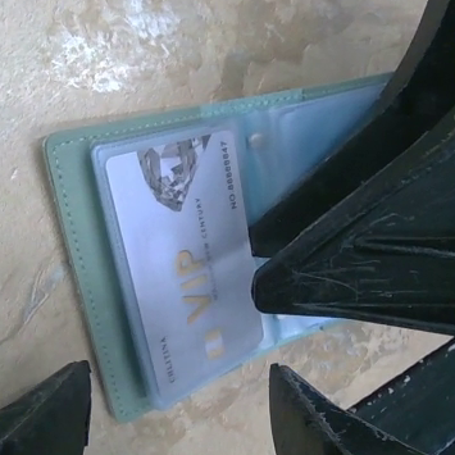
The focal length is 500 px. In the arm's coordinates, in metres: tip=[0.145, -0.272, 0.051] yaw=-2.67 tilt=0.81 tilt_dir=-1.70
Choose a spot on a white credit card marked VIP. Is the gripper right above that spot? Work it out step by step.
White credit card marked VIP: pixel (176, 191)
Where the gripper would land: (133, 346)
Gap right in the image ~ 0.016 m
Gap up in the image ~ 0.053 m
Image right, in the arm's axes = (cos(yaw), sin(yaw)) = (cos(-2.67), sin(-2.67)) = (-0.891, -0.454)
Image up, in the arm's axes = (-sin(yaw), cos(yaw)) = (0.454, -0.891)
Move = gap right * image right + gap up * image up = 0.016 * (-0.891, -0.454) + 0.053 * (0.454, -0.891) = (0.010, -0.054) m
Goal = tip + move = (0.145, -0.272) + (0.010, -0.054) = (0.155, -0.326) m
Length of the move = sqrt(0.010**2 + (-0.054)**2) = 0.055 m
Lined up (within 0.02 m)? 0.055 >= 0.02, so no
